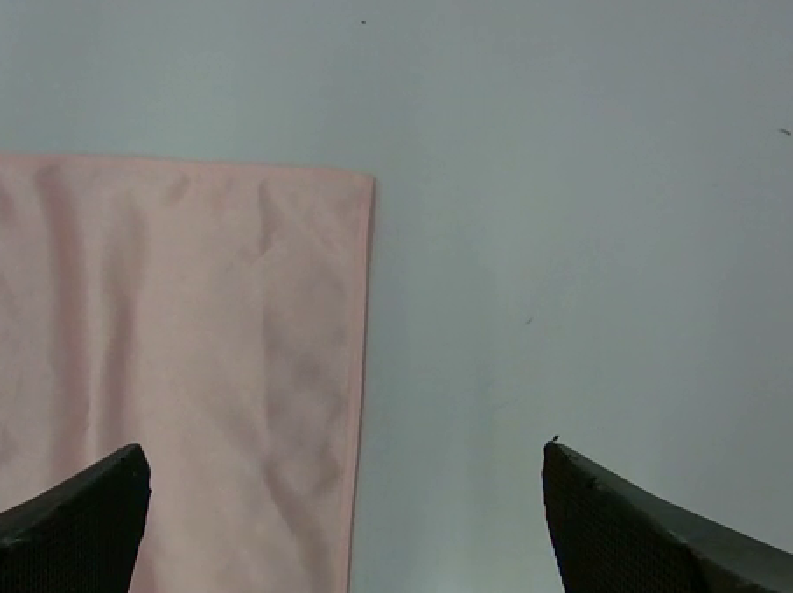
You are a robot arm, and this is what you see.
lateral delta fingertips to the napkin seen at (56, 368) Answer: 15.8 cm to the left
Ignoring left-right and up-down, how far ahead of the fingers along the tool axis is the napkin seen at (56, 368)? Answer: 15.7 cm
